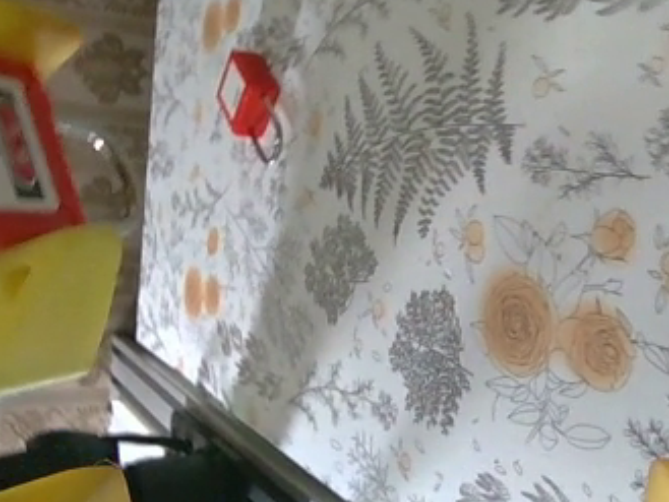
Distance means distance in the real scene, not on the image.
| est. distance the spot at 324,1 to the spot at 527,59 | 7 in. |
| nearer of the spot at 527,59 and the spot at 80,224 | The spot at 80,224. |
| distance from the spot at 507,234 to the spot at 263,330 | 9 in. |
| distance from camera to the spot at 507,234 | 12 in. |
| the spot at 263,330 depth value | 20 in. |
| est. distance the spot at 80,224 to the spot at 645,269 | 7 in. |
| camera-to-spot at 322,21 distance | 18 in. |
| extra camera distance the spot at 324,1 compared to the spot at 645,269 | 8 in. |
